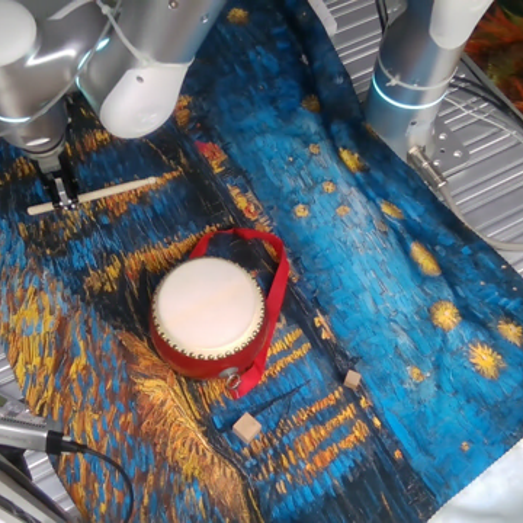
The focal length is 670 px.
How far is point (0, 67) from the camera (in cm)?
75.8
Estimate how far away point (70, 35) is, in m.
0.772
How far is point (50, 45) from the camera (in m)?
0.765
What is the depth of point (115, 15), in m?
0.803
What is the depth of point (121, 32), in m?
0.740
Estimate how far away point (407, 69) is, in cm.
101.8
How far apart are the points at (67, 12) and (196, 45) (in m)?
0.167
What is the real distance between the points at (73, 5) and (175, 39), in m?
0.159
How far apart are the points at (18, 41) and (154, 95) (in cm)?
15.9
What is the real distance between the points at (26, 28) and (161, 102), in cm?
16.8
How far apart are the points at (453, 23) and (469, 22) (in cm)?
3.6
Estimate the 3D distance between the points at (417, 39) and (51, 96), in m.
0.523
